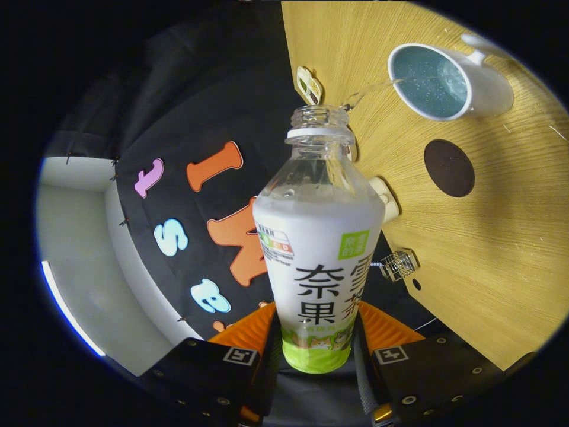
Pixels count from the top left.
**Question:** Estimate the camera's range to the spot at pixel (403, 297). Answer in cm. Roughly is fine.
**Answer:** 67 centimeters

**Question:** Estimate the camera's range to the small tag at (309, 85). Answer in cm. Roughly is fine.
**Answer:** 45 centimeters

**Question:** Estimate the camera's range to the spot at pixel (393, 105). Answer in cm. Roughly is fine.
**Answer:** 22 centimeters

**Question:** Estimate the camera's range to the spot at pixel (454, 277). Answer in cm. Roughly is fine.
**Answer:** 26 centimeters

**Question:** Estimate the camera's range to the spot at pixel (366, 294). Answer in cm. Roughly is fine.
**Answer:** 71 centimeters

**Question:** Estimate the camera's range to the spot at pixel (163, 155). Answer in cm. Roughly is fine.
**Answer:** 85 centimeters

